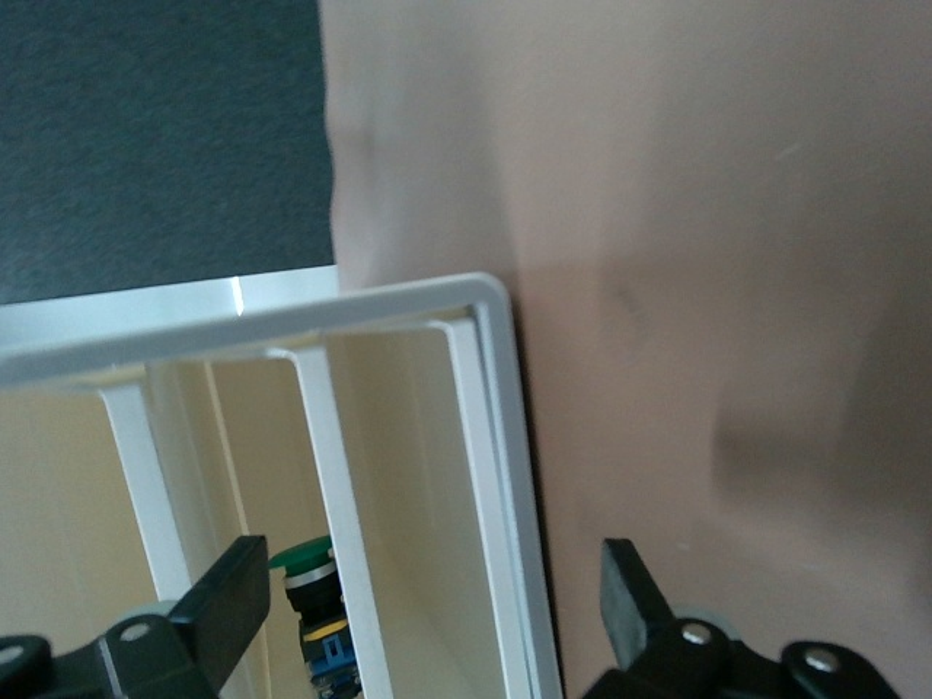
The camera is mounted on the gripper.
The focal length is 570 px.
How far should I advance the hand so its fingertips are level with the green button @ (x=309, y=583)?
Estimated 12.0 cm.
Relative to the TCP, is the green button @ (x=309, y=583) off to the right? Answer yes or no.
no
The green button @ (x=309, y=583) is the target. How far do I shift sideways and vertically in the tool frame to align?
Move 7.3 cm to the left and 6.6 cm down.
